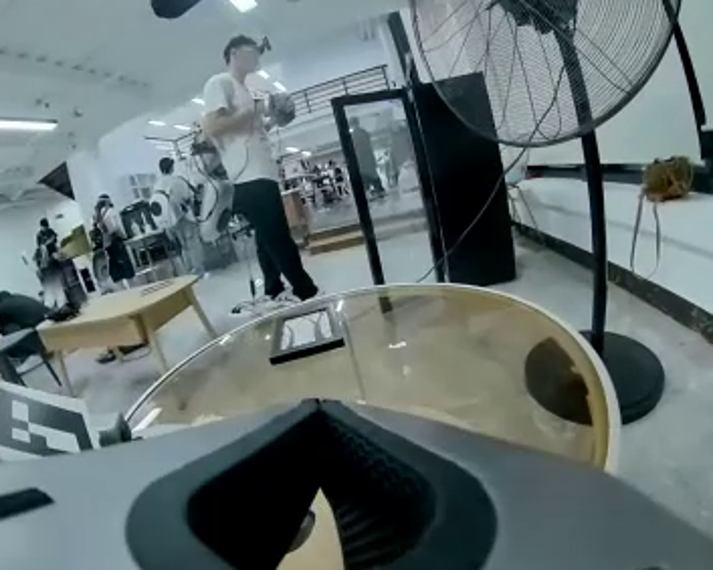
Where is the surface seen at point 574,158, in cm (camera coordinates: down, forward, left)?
(-75.4, 163.0, -139.6)

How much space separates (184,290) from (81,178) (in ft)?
17.81

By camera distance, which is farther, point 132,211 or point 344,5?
point 132,211

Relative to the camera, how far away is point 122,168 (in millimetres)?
4334

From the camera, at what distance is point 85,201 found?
13.734 feet

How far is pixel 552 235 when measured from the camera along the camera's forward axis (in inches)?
70.45

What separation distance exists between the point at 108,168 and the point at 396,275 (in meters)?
5.75

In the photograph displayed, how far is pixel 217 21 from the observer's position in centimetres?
259.4

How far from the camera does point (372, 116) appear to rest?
1293mm

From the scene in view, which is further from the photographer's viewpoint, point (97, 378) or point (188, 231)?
point (188, 231)

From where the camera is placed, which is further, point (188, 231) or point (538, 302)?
point (188, 231)

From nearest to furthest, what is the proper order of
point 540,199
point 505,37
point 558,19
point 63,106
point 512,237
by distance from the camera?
point 558,19, point 505,37, point 512,237, point 540,199, point 63,106

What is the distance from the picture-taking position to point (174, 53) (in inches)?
112.77

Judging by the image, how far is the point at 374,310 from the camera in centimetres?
56.0

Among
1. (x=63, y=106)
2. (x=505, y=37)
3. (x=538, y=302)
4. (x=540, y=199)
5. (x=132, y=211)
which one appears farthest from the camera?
(x=132, y=211)

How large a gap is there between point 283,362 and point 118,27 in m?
3.92

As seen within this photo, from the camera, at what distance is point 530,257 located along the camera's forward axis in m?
1.82

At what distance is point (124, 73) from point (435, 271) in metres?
4.51

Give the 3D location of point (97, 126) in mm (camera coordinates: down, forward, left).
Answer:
(-2601, 3608, 4305)

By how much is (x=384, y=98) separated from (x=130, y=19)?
309.8 cm

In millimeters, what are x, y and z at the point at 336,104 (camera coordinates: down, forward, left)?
(-801, 1209, 77)

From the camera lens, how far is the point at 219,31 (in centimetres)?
279.1

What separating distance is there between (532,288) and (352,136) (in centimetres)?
116.7
